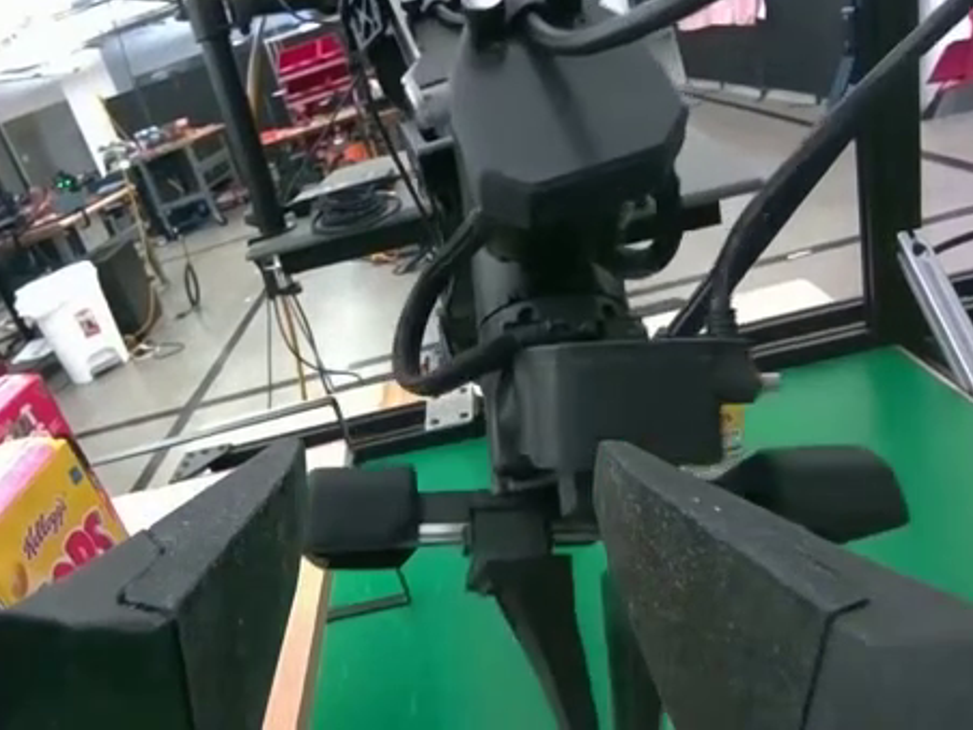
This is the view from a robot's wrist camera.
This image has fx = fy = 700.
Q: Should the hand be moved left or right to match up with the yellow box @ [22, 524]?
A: Hmm, left.
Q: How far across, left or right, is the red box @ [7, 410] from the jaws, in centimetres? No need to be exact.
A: Best guess: 22 centimetres to the left.
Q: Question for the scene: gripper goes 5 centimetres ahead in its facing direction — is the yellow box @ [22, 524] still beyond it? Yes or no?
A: yes
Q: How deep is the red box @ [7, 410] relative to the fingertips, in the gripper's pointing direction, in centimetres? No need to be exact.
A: 24 centimetres ahead.
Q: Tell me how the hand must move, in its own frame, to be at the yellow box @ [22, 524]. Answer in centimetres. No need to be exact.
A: You'd move 15 centimetres to the left, 9 centimetres down and 12 centimetres forward.
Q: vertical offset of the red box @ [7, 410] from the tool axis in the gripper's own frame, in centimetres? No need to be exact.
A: The up/down move of the end effector in its own frame that lines it up with the red box @ [7, 410] is 10 centimetres down.
